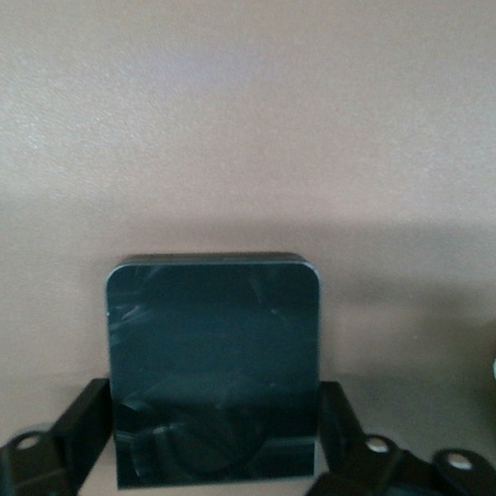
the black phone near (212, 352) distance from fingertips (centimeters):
3.8
